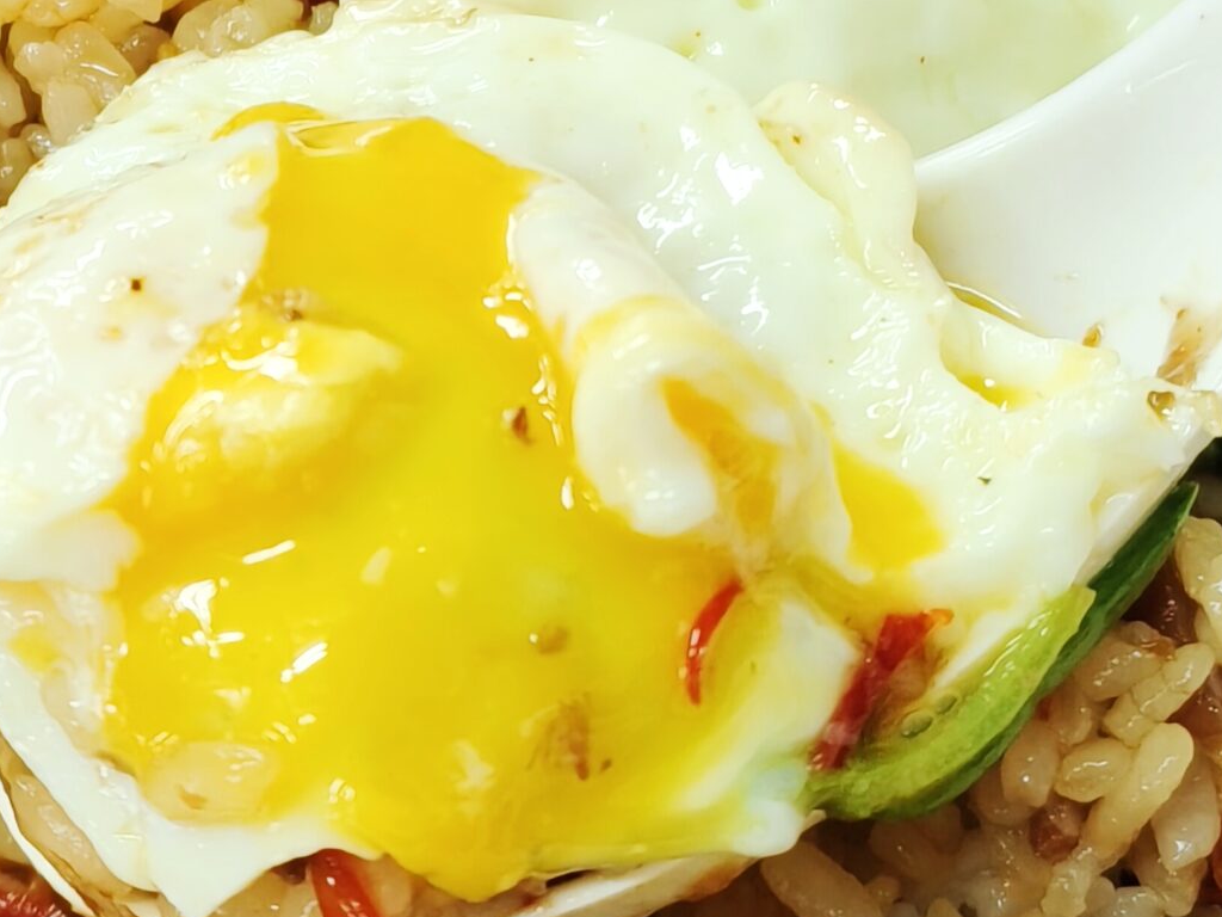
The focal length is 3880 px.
Along the viewing direction, how far away is the spot at pixel [475, 835]? Report lengths in mm.
=> It's roughly 208mm from the lens.
How far away from the viewer does the spot at pixel [106, 545] sit? Report lengths in mm.
=> Somewhere near 209mm.
Distance of the runny egg yolk at [407, 551] from the lens? Report lengths in mm.
=> Depth: 207mm.
From this vantage point, how far off is the spot at pixel [260, 776]? Report lengths in mm.
=> It's about 206mm away.
How far into the scene is the spot at pixel [446, 648], counting from the camera? Report lengths in mm.
=> Close to 206mm.
